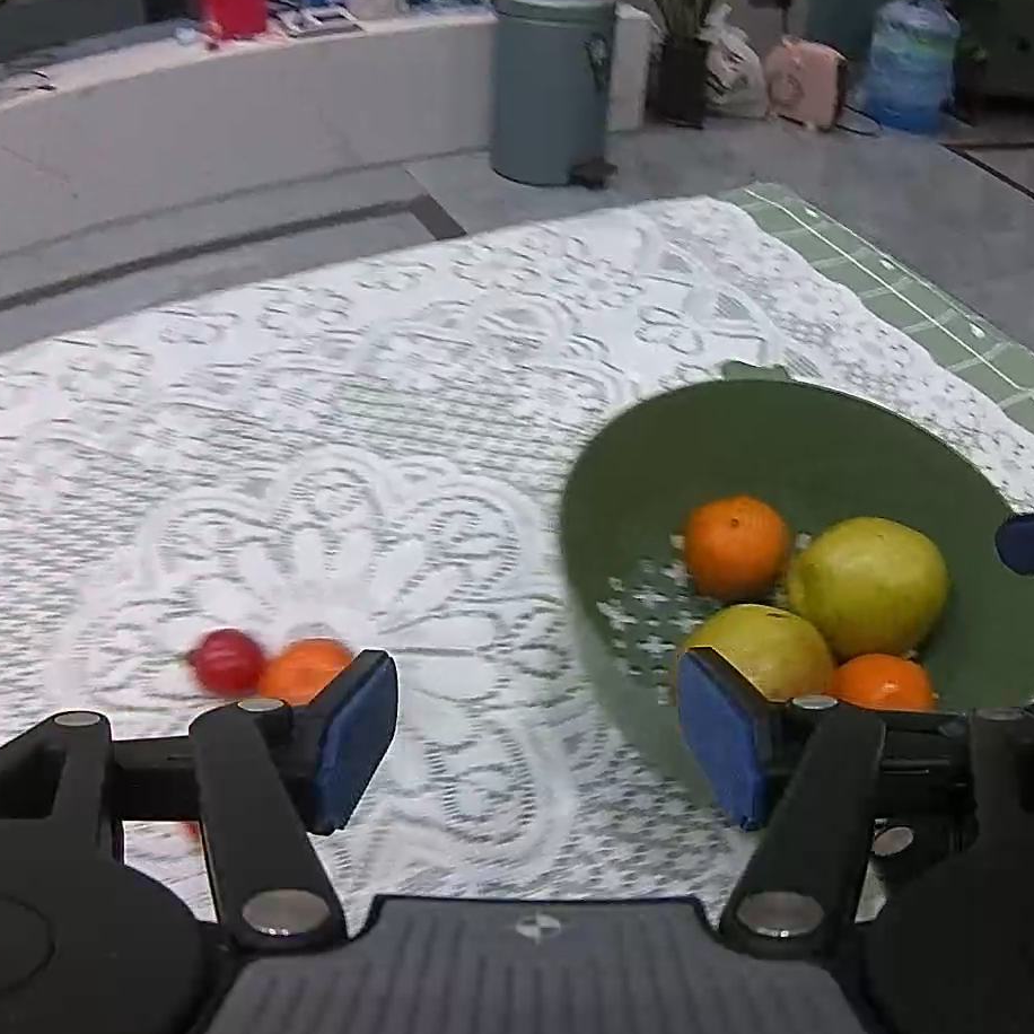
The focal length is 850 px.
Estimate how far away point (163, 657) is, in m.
0.340
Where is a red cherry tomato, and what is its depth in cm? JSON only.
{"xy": [227, 663], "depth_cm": 31.5}
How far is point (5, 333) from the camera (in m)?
1.250
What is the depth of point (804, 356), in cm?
53.2
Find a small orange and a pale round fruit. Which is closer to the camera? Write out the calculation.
Small orange: at (735, 541), depth ≈ 36.0 cm
Pale round fruit: at (873, 581), depth ≈ 31.7 cm
Comparison: 31.7 < 36.0
Closer to the camera: pale round fruit
